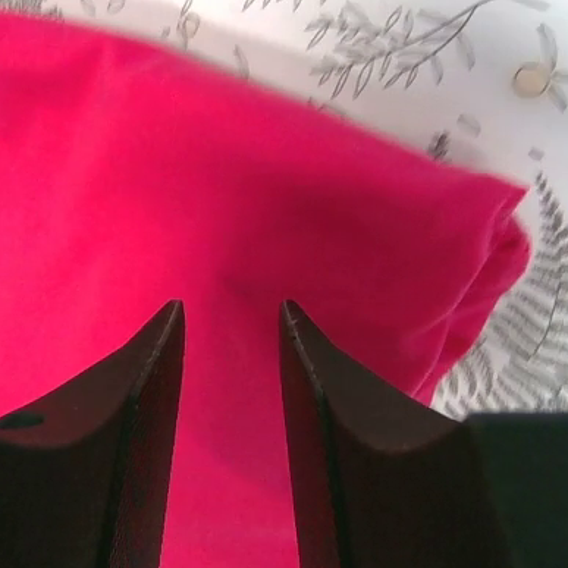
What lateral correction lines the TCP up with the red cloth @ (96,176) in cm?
4.2 left
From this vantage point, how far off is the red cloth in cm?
18.0
